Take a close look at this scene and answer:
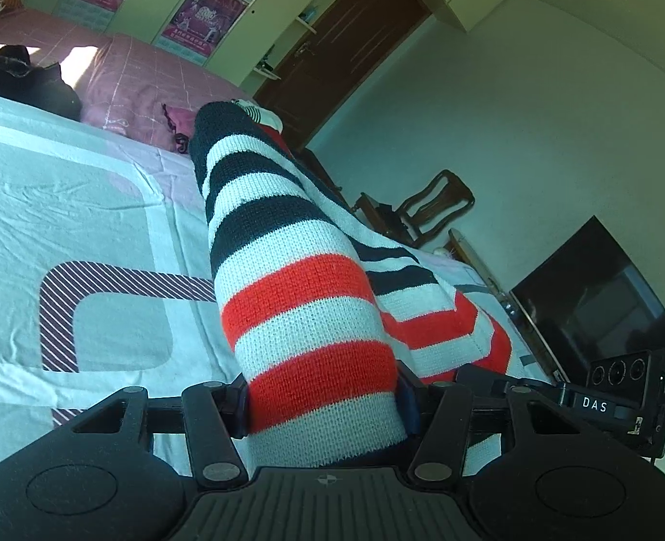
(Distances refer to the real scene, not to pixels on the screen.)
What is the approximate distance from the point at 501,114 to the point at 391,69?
1229mm

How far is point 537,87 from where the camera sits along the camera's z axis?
7.014 feet

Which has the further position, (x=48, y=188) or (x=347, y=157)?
(x=347, y=157)

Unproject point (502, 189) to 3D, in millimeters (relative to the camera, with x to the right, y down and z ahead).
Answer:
(1185, -567, 2280)

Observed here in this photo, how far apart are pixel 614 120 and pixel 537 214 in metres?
0.946

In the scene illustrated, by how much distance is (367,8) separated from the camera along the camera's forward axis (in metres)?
2.497

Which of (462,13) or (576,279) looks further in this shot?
(462,13)

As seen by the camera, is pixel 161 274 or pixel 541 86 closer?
pixel 161 274

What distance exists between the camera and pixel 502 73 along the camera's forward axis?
232.6 centimetres

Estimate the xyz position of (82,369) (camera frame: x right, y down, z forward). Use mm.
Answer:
(-158, 62, 183)

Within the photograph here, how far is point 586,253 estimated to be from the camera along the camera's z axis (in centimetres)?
163.3

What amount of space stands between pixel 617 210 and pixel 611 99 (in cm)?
83.4

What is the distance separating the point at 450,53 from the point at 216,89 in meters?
2.177

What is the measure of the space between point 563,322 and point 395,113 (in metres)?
2.207

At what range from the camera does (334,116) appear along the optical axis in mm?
3358

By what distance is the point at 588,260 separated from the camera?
5.304 ft

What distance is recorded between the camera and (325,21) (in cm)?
248.6

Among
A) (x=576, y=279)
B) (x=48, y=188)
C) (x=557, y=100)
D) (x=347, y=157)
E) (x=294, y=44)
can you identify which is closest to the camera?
(x=48, y=188)

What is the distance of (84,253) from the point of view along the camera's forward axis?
0.240 meters

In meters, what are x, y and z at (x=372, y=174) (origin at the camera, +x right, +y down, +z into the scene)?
(0.341, -0.815, 3.002)

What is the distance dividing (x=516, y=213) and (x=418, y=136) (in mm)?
1052

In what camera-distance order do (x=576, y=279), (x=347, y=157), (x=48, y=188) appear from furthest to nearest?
1. (x=347, y=157)
2. (x=576, y=279)
3. (x=48, y=188)

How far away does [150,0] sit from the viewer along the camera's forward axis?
4.972ft
